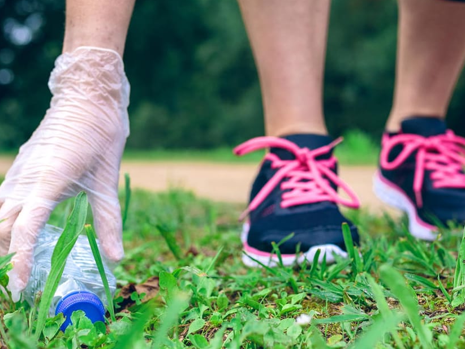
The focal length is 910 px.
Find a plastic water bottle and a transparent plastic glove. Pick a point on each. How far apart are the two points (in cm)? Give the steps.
Plastic water bottle: at (72, 279), depth ≈ 63.0 cm
Transparent plastic glove: at (65, 160), depth ≈ 65.1 cm
Offset in the image plane ≈ 8.2 cm
Depth offset = 65.1 - 63.0 = 2.1 cm
Straight-line distance = sqrt(offset in the image plane^2 + depth offset^2) = sqrt(8.2^2 + 2.1^2) = 8.5 cm
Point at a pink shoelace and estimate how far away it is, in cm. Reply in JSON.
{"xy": [298, 175], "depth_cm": 79.2}
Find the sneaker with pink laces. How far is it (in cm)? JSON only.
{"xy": [296, 203], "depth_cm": 76.6}
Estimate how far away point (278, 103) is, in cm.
83.5
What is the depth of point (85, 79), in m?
0.68
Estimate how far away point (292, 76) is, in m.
0.83
